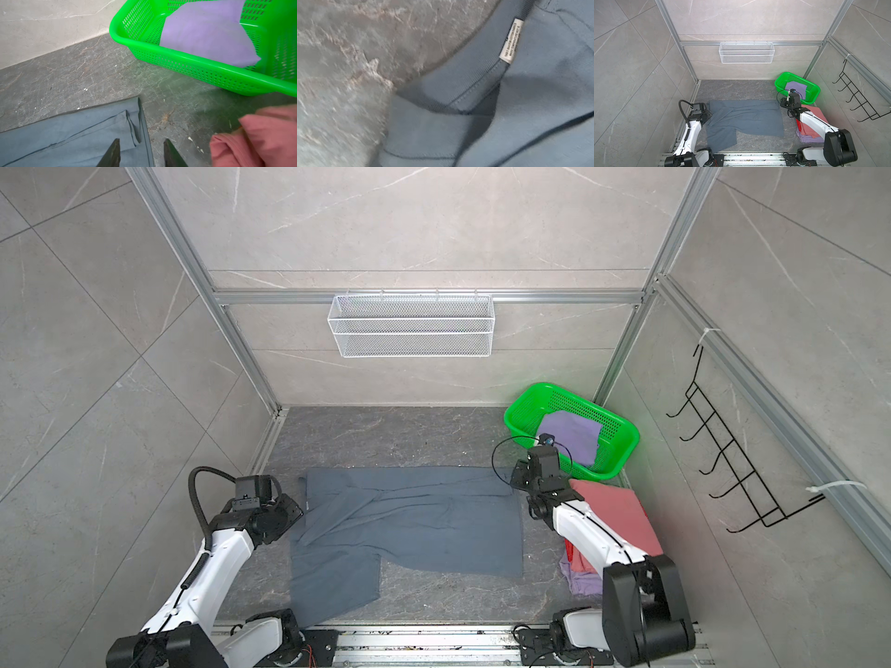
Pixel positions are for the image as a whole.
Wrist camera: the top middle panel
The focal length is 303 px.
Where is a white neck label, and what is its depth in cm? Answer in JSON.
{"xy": [511, 38], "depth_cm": 19.6}
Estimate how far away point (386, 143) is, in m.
0.173
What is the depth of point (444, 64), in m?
0.183
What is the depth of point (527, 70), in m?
0.198
